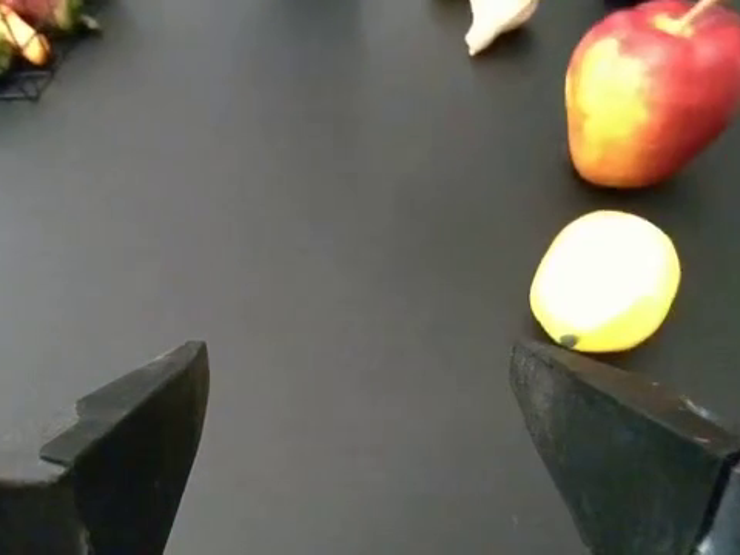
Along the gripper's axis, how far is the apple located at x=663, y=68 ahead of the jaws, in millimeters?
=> 139 millimeters
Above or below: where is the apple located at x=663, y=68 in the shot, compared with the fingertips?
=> Above
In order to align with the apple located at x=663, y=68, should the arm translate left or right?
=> Right
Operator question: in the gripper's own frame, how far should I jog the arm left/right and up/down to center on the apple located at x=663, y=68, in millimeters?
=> 143 millimeters right, 69 millimeters up
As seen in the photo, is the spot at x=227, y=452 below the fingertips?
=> Yes
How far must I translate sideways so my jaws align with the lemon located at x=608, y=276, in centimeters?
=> 10.9 centimeters right
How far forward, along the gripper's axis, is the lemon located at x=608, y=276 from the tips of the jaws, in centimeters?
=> 9.4 centimeters
